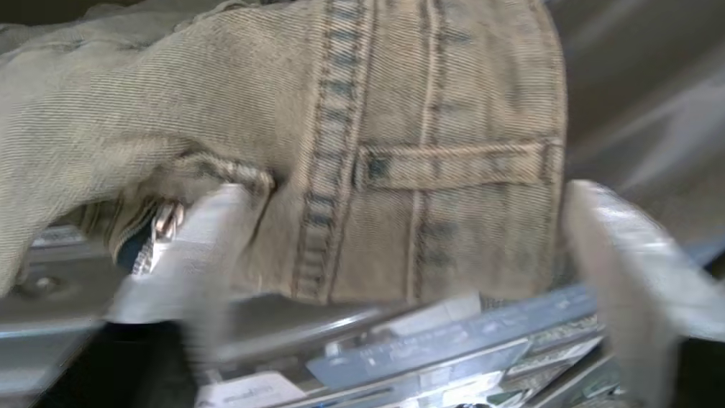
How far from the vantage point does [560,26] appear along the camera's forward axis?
0.508 ft

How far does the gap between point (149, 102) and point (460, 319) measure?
0.213 m

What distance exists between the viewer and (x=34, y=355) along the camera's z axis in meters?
0.219

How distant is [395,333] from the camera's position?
26.1 cm

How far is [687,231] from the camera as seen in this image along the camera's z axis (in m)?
0.251

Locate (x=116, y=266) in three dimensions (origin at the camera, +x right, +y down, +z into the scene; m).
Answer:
(-0.105, 0.027, 0.201)

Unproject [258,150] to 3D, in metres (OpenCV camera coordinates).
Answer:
(-0.025, -0.013, 0.115)

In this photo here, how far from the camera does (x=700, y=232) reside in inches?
10.15

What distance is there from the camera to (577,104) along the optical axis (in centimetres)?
17.7

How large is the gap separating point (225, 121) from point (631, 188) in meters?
0.173

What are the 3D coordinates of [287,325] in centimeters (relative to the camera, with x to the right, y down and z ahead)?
(-3.8, 6.1, 23.7)

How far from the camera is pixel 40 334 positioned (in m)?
0.221

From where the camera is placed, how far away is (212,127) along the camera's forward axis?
114 millimetres

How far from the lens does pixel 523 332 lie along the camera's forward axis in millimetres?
328
